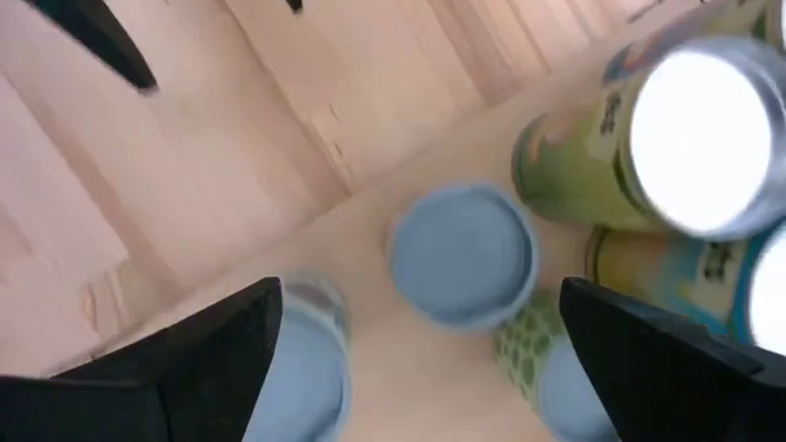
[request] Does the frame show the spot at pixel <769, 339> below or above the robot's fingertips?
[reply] below
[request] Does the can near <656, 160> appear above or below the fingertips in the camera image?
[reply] above
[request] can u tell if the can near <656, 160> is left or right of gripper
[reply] right
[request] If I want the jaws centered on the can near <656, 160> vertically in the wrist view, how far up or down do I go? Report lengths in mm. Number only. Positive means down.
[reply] -29
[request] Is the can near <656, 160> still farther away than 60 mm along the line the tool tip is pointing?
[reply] no
